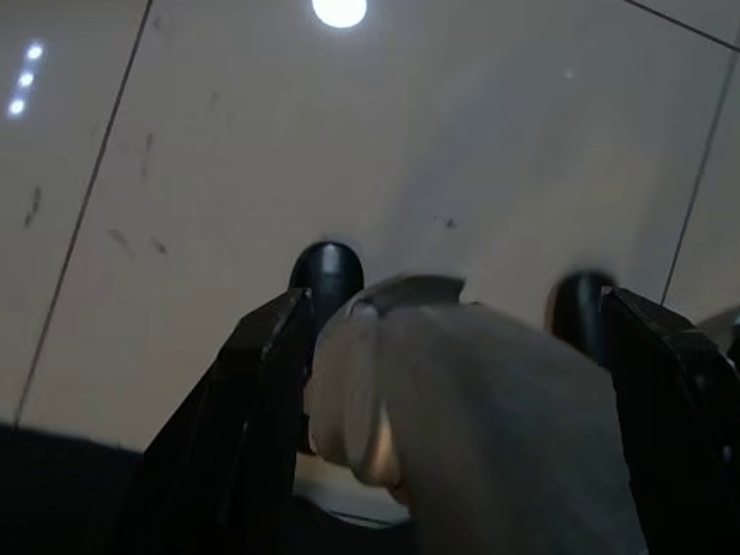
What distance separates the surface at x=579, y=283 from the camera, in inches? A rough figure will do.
The z-distance from the camera to the surface at x=579, y=283 is 26 inches.
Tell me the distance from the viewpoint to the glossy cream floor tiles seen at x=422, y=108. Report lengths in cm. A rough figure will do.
Relative to the camera, the glossy cream floor tiles seen at x=422, y=108 sits at a depth of 62 centimeters.
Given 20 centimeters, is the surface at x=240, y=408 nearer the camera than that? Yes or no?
yes
